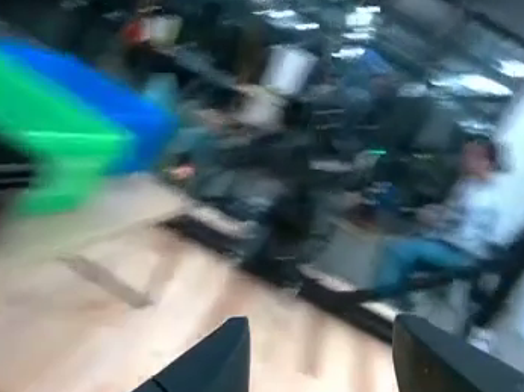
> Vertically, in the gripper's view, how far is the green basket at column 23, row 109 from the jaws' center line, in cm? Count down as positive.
-2.9
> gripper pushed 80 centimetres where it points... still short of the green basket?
No
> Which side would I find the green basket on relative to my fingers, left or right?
left
